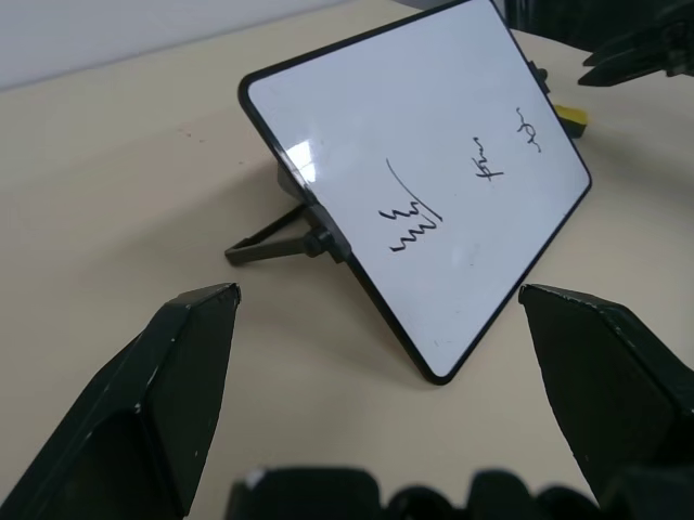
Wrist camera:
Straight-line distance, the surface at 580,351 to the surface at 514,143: 206 mm.
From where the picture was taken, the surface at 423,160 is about 205 mm away.
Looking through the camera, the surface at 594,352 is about 73 mm away.
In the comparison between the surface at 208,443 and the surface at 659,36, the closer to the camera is the surface at 208,443.
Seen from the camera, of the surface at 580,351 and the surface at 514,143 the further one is the surface at 514,143.
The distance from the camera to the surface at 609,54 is 321 mm.
